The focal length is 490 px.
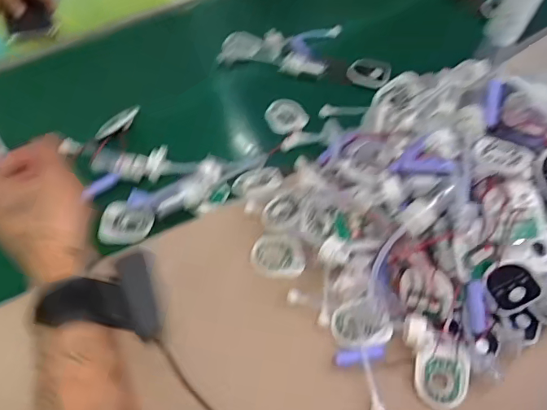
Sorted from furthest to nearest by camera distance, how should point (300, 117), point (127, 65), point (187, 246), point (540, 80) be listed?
point (127, 65) → point (540, 80) → point (300, 117) → point (187, 246)

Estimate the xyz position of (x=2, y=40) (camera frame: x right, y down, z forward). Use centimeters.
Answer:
(-41.8, -25.4, 71.7)

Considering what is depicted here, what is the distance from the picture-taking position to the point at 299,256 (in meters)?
0.541

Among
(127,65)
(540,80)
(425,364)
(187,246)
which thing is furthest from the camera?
(127,65)

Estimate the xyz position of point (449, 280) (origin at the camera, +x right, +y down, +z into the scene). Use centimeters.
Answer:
(16.8, 7.2, 48.6)

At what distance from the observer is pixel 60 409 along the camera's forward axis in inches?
11.80

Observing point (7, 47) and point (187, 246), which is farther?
point (7, 47)

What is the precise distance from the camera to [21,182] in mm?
384

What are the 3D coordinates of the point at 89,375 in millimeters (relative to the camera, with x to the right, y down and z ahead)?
(-121, 112, 316)

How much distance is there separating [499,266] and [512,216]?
0.160ft

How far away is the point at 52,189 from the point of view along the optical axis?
0.379 m

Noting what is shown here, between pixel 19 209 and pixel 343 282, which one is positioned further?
pixel 343 282

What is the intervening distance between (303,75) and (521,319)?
466 millimetres

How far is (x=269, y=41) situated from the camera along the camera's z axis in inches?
31.10

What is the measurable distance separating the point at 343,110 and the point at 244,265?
299mm

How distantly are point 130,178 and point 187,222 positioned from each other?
3.77 inches

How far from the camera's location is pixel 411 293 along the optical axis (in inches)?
19.71

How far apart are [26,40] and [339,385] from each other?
680 mm

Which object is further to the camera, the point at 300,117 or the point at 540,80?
the point at 540,80

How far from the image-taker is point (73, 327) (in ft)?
1.076

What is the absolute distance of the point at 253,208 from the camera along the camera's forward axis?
57.2 cm

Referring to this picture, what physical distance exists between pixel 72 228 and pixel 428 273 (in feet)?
1.085

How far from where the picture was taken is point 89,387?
0.312 meters
